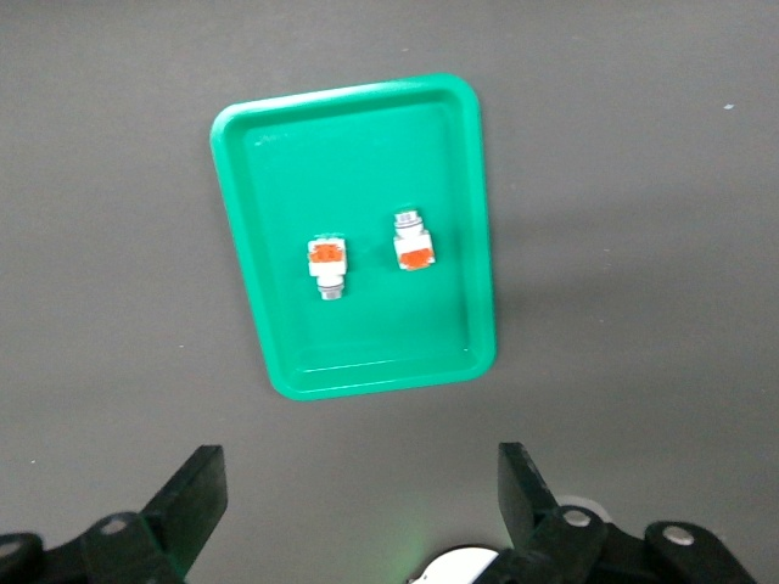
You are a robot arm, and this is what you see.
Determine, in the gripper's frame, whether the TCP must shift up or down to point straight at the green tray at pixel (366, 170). up
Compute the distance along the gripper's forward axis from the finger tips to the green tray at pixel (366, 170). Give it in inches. 13.7 inches
